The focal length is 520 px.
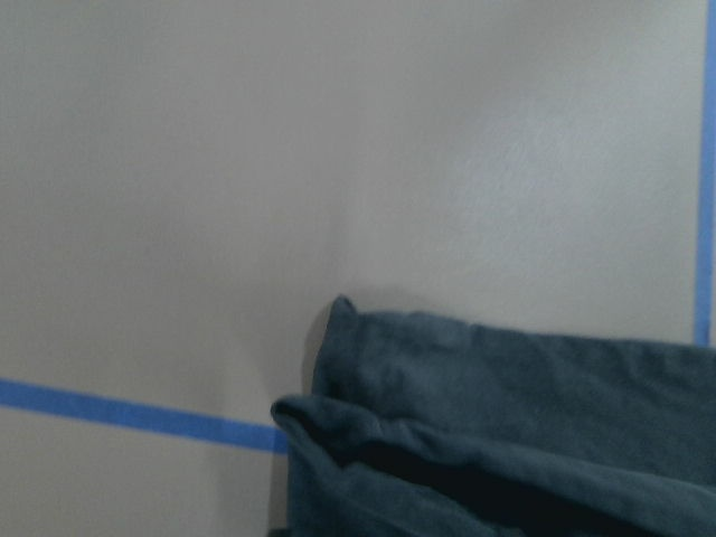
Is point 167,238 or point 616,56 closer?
point 167,238

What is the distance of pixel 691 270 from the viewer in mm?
260

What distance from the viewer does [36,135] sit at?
0.220m

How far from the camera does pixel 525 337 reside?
236mm

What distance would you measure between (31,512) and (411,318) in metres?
0.166

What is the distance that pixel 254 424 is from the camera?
0.214m

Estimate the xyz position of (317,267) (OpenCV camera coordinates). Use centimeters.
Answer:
(-1.8, -0.2, 22.9)

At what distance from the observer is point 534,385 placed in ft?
0.761

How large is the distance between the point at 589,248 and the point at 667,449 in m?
0.098

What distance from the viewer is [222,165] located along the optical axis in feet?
0.756

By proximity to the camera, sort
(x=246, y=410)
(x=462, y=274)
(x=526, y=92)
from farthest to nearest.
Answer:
(x=526, y=92) > (x=462, y=274) > (x=246, y=410)

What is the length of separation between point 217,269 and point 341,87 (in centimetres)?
10.3

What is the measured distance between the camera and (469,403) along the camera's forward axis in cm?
22.4

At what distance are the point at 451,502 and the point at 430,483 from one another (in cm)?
1.1

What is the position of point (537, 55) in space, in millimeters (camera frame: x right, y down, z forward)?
(92, -111, 267)

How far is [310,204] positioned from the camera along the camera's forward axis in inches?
9.18

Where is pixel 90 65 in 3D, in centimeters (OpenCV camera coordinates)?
(-11.9, -9.1, 22.9)

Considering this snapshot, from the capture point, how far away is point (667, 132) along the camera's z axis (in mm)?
272

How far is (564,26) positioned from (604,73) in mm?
33

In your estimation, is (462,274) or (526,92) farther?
(526,92)

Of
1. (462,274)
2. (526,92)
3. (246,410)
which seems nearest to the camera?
(246,410)

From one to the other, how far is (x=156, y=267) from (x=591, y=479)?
8.05 inches
